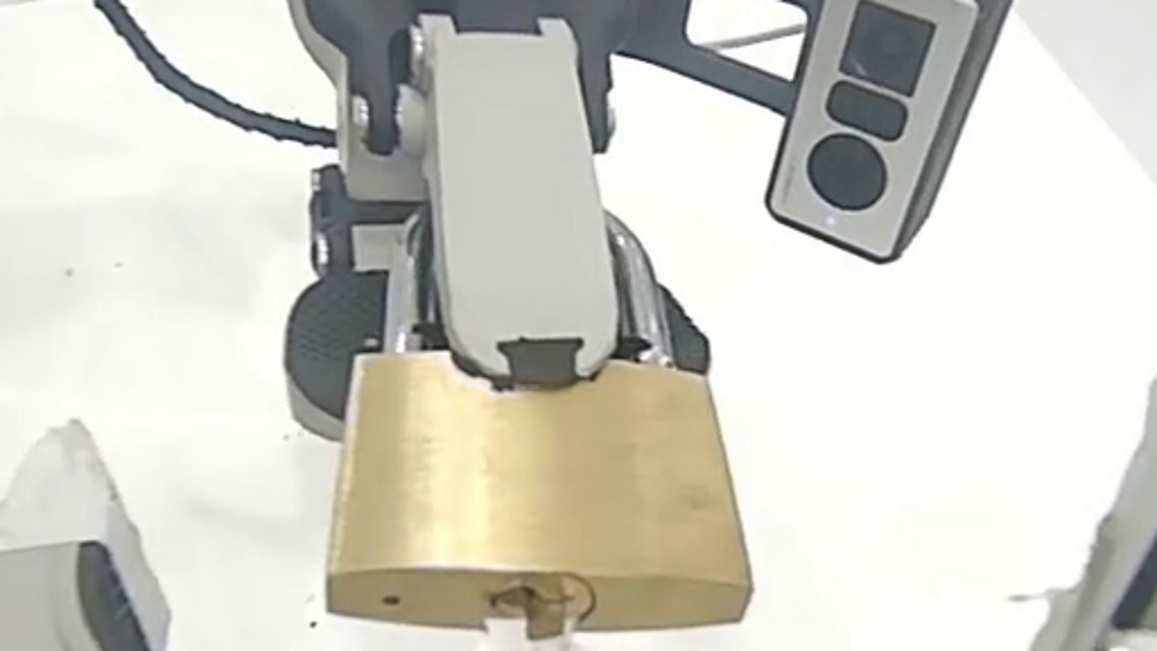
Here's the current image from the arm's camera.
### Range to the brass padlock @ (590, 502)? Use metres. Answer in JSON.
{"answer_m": 0.121}

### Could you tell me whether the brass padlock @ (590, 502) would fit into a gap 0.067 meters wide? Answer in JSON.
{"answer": true}

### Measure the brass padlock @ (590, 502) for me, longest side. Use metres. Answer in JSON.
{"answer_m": 0.046}

